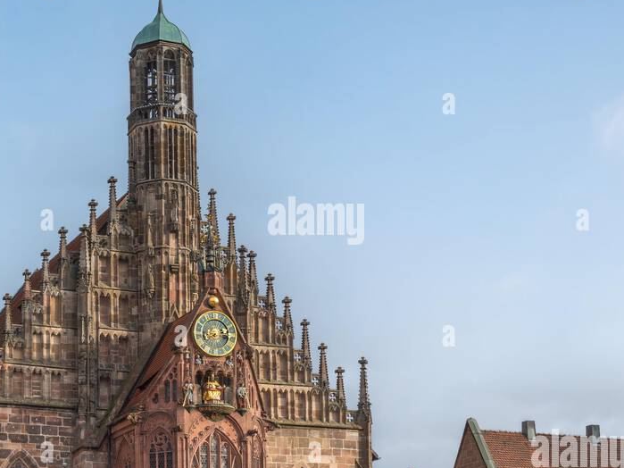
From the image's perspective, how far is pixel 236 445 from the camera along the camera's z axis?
55464 millimetres

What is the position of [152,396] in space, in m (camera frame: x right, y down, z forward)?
(-5.75, 5.87, 54.66)

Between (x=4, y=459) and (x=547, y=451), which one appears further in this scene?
(x=547, y=451)

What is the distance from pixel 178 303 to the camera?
59254 mm

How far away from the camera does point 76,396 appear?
57323 mm

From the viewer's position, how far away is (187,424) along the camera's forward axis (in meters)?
54.5

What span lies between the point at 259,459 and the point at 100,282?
9.47m

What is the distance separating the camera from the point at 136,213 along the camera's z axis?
199 ft

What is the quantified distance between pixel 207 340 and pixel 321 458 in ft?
26.2

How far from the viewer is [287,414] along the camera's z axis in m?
59.9

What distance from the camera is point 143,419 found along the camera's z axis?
5471cm

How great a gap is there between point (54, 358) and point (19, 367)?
141cm

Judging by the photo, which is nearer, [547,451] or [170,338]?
[170,338]

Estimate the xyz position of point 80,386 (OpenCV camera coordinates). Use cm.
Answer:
(-872, 574, 5727)

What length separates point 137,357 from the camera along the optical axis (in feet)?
192

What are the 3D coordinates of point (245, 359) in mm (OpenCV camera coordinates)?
(-2441, 4633, 56085)

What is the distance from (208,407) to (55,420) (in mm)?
6266

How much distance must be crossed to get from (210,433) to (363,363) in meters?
8.76

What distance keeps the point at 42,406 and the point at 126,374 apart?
3.45 m

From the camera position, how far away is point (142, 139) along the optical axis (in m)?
61.4
